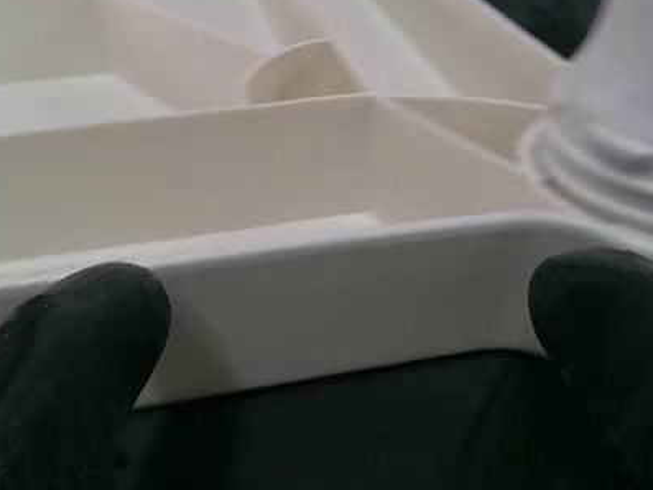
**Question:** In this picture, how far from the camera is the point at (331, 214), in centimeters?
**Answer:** 15.2 centimeters.

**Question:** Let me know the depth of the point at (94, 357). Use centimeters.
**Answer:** 7.4 centimeters.

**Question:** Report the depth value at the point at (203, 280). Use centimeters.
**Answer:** 10.3 centimeters.

